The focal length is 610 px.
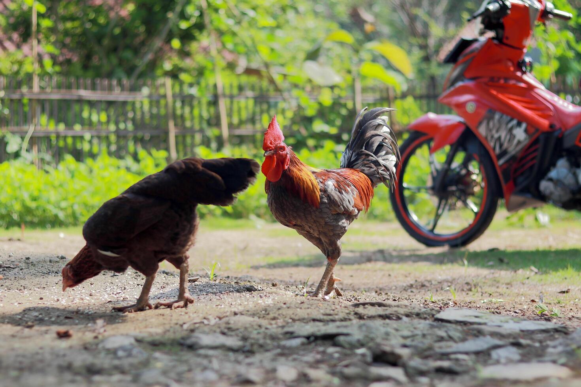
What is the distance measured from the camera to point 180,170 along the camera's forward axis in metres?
3.57

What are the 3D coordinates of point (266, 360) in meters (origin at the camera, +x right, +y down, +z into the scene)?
(-0.10, 0.72, 2.66)

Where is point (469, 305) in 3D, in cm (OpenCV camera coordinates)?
(121, 76, 414)

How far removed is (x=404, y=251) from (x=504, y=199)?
120 centimetres

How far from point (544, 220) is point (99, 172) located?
639cm

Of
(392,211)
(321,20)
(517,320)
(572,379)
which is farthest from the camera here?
(321,20)

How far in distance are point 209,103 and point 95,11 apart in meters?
3.08

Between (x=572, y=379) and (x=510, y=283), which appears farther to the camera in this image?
(x=510, y=283)

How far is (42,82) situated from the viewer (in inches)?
416

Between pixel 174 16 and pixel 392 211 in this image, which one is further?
pixel 174 16

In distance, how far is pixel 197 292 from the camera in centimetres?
427

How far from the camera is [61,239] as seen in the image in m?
7.02

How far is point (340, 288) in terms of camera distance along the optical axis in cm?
500

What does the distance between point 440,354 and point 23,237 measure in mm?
5495

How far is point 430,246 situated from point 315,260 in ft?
4.56

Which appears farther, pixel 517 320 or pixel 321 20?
pixel 321 20

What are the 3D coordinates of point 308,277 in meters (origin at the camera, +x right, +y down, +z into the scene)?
(0.15, 0.67, 4.89)

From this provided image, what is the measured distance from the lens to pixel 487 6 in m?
5.86

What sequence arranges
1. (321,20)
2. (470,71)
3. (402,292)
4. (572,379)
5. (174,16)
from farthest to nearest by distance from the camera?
(321,20) → (174,16) → (470,71) → (402,292) → (572,379)

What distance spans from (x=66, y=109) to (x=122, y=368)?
8.58 meters

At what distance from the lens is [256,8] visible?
12.5 metres

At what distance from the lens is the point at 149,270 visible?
12.3 ft

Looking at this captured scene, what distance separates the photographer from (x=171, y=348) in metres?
2.84
